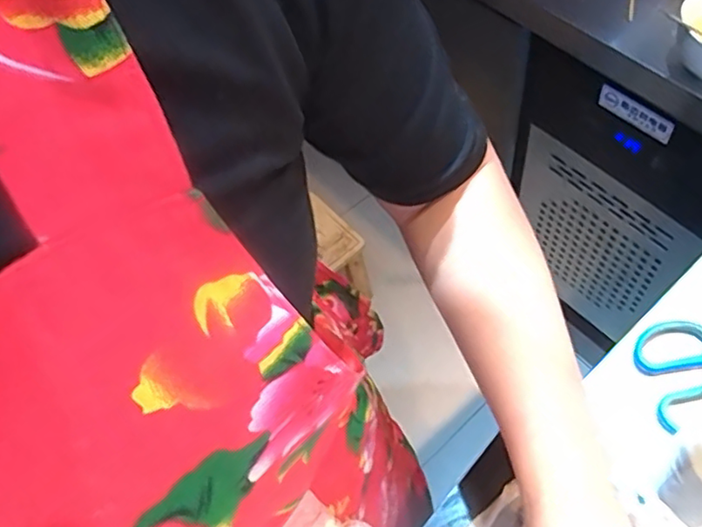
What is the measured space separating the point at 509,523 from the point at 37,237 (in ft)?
1.245

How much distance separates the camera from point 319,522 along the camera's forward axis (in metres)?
0.384

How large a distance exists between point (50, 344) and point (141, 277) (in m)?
0.029

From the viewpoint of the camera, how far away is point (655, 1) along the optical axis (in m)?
0.743

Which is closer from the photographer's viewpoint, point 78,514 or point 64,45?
point 64,45

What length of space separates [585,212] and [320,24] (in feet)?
2.810

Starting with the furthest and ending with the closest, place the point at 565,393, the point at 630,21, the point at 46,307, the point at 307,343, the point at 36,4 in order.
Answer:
1. the point at 630,21
2. the point at 565,393
3. the point at 307,343
4. the point at 46,307
5. the point at 36,4

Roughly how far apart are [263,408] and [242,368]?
21mm

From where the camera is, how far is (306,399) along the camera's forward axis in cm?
25.6

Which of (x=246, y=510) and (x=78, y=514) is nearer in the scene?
(x=78, y=514)

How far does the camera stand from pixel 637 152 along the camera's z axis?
2.625 ft

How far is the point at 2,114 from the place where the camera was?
166 mm

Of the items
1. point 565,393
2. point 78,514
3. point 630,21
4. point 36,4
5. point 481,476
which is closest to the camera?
point 36,4

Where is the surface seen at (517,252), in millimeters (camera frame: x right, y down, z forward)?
(104, -7, 369)

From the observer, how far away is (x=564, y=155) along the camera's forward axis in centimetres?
92.9

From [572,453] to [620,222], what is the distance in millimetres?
707

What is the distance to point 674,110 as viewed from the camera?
27.50 inches

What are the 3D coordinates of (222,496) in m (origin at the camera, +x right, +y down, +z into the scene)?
(-0.044, 0.083, 0.237)

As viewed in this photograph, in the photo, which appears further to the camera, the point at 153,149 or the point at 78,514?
the point at 78,514

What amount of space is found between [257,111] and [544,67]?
0.740 m

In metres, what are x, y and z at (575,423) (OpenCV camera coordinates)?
(0.119, 0.084, 0.316)

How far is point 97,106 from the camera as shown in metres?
0.171

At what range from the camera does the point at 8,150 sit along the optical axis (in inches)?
6.63
